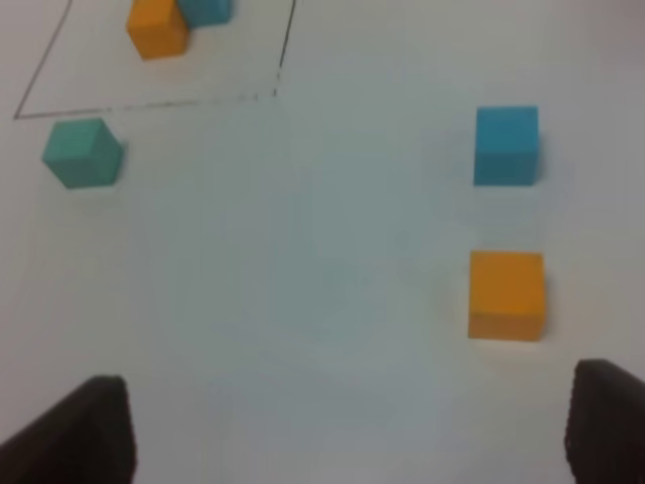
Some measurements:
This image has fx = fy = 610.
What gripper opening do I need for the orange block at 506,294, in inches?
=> Approx. 1.6 inches
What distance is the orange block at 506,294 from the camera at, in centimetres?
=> Approx. 34.3 centimetres
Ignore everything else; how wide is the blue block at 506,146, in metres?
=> Approx. 0.039 metres
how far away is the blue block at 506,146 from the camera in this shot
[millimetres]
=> Approx. 400 millimetres
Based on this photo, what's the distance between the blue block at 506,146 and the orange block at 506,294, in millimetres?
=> Approx. 109 millimetres
